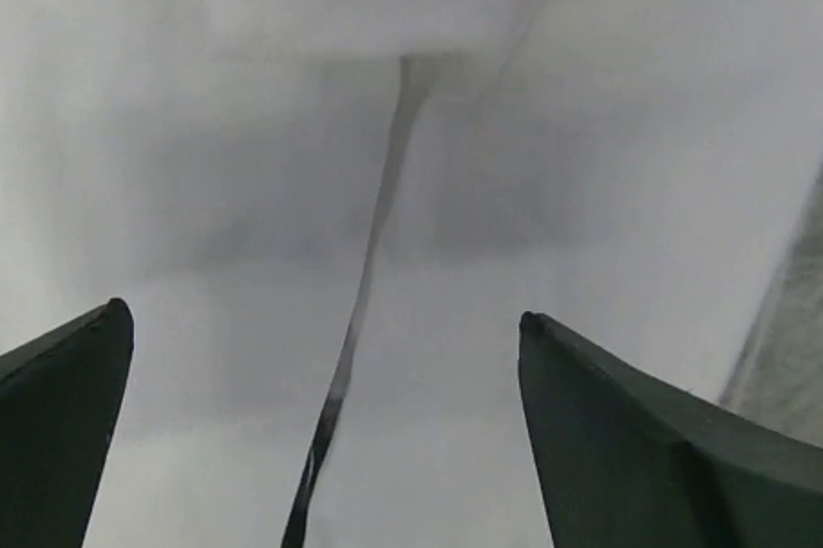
> Robot, how far are your fingertips from the white t-shirt at (498,165) (centimetres)?
7 cm
